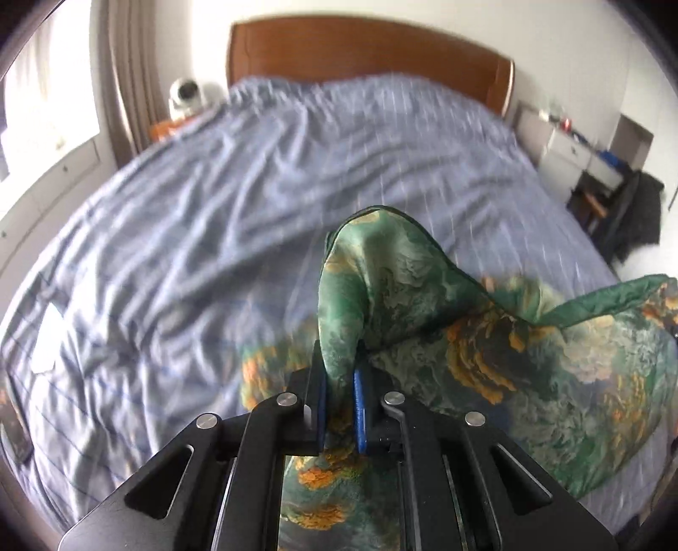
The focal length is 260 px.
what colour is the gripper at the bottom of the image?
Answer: It's mostly black, with blue strips on the inner sides of the fingertips.
Depth of the bed at (254, 190) from the viewer? No need to be exact.
Answer: That's 18 inches.
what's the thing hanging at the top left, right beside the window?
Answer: a curtain
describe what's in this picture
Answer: A black two-finger gripper is at a green and orange patterned cloth with dark green edging, on a bed with a rumpled blue-grey cover, in a room with a window on the left and a cluttered white cabinet or desk on the right.
Pick the farther one: the spot at pixel (478, 98) or the spot at pixel (418, 165).
Answer: Farther: the spot at pixel (478, 98)
